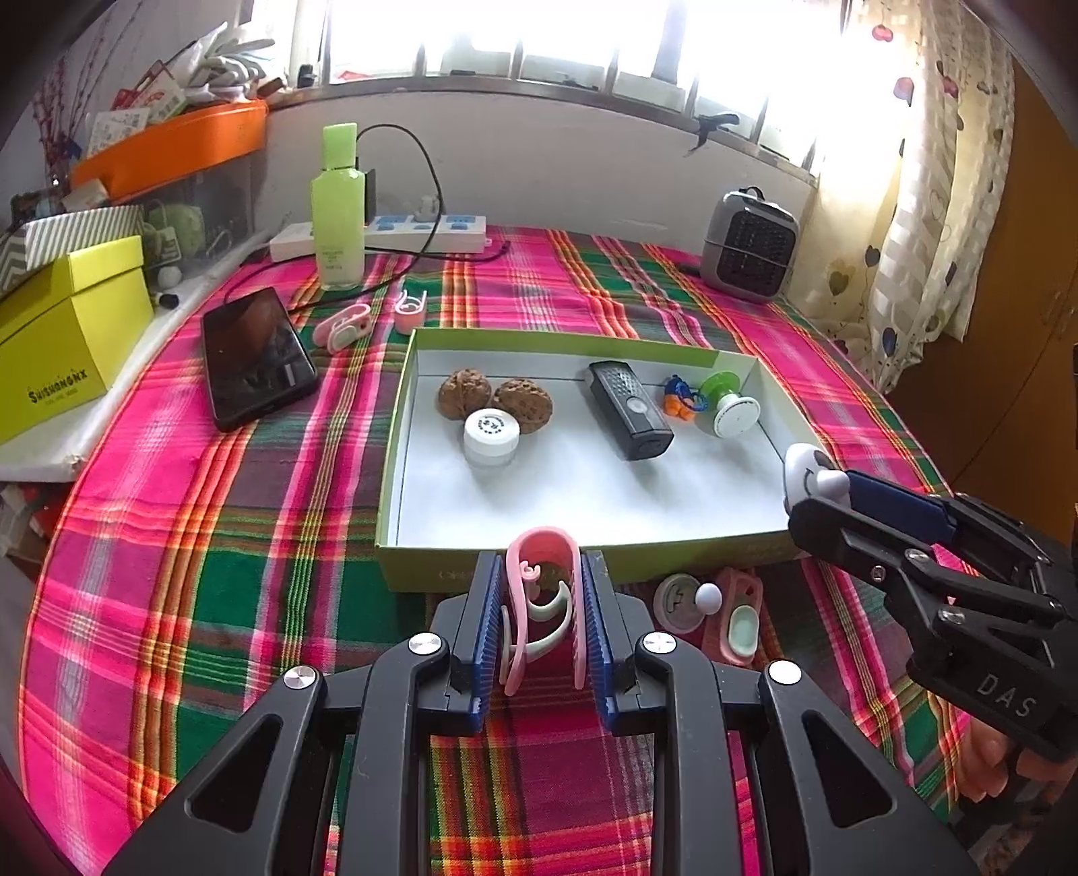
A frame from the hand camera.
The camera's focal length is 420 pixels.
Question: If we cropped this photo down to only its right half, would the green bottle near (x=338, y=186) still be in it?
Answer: No.

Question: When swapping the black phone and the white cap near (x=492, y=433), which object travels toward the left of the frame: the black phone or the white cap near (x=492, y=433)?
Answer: The white cap.

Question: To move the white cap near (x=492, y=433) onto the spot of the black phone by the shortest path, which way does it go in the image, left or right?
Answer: Left.

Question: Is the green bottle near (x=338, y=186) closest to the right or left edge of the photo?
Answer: Left.

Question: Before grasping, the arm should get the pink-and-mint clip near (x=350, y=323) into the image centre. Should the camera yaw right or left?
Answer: Left.

